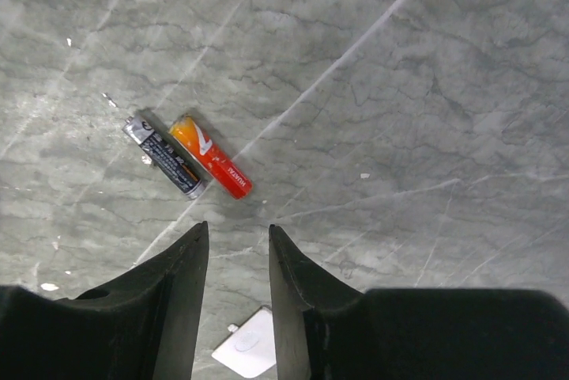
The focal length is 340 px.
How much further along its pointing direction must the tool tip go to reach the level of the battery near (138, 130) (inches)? 0.9 inches from the fingertips.
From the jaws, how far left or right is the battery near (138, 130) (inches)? My estimate is 1.5 inches to the left.
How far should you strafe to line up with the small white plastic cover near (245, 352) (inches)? Close to 0.1 inches to the right.
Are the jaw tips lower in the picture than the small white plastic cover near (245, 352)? No.
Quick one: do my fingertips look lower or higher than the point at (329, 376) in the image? The fingertips are higher in the image.
